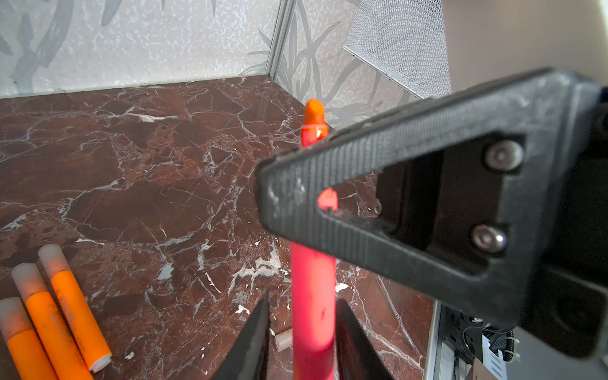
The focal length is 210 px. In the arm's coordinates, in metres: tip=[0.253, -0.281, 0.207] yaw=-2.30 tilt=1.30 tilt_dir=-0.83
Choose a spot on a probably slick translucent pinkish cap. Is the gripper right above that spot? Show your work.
Probably slick translucent pinkish cap: pixel (51, 256)
Going straight down, the gripper lands at: (301, 312)
Gap right in the picture ≈ -0.208 m
Gap up in the picture ≈ 0.084 m
Picture right, in the arm's axes = (cos(yaw), sin(yaw)) = (cos(-2.30), sin(-2.30)) = (-0.666, -0.746)
Picture up, in the arm's axes = (-sin(yaw), cos(yaw)) = (0.746, -0.666)
Move = gap right * picture right + gap up * picture up = -0.208 * (-0.666, -0.746) + 0.084 * (0.746, -0.666) = (0.201, 0.099) m
Goal = tip + move = (0.253, -0.281) + (0.201, 0.099) = (0.454, -0.182) m
Distance to move = sqrt(0.201^2 + 0.099^2) = 0.224 m
Lined up (within 0.02 m)? 0.224 >= 0.02, so no
